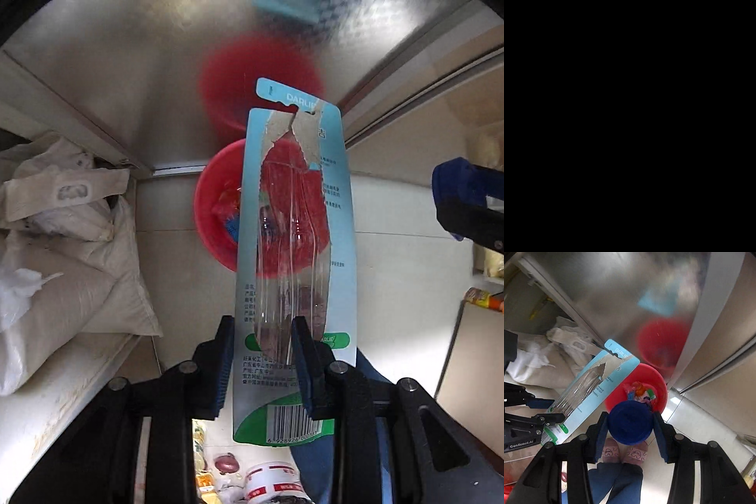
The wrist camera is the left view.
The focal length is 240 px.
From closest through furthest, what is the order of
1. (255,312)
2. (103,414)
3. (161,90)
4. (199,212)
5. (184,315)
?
(103,414)
(255,312)
(161,90)
(199,212)
(184,315)

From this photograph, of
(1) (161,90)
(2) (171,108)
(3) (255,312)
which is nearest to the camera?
(3) (255,312)

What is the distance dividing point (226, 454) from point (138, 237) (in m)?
0.810

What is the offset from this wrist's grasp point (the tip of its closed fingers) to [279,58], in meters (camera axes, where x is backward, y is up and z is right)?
(-0.020, 0.202, 0.016)

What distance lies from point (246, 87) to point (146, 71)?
100 mm

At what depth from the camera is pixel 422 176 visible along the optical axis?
485 mm

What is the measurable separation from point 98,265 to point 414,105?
54.9 cm

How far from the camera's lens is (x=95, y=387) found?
261mm

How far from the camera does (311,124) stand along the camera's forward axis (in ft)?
0.409

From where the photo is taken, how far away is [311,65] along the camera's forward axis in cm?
15.5

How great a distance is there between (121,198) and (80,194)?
0.113 meters

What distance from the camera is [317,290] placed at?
0.109 meters

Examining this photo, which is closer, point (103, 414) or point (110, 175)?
point (103, 414)

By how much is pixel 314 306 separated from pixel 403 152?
401mm

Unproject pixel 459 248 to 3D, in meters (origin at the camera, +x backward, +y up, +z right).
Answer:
(-0.665, 0.024, 0.813)

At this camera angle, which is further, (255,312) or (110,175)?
(110,175)

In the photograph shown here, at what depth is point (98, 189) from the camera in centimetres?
33.6

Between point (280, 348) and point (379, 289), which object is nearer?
point (280, 348)

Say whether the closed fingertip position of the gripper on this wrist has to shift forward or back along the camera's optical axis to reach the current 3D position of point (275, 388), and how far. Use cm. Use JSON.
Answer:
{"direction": "back", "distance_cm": 2.9}

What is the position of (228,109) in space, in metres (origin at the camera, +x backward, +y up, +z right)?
(-0.243, 0.169, -0.029)

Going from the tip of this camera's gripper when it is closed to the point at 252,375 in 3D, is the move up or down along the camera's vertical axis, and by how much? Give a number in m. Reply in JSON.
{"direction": "down", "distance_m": 0.020}

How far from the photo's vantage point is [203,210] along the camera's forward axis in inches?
14.27

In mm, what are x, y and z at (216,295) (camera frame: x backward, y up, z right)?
(-572, -107, -88)

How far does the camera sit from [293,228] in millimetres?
114

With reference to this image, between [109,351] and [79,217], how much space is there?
248 millimetres

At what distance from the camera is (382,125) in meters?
0.250

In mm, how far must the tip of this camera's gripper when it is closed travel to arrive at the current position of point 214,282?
452
